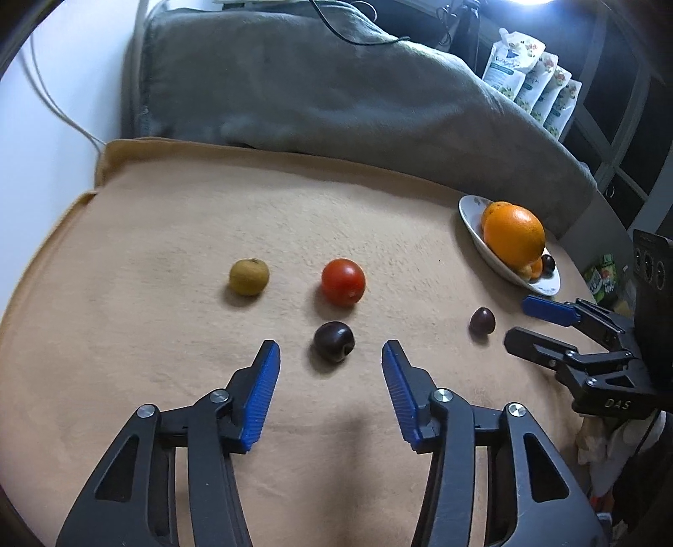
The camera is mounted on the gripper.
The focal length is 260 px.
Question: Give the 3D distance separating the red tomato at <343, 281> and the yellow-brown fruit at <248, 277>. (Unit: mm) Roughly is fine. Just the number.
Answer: 60

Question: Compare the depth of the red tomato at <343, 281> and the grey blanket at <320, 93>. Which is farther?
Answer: grey blanket

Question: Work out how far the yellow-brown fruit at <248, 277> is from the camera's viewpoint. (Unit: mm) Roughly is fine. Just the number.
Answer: 154

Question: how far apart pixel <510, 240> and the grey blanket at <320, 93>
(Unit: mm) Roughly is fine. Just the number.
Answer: 241

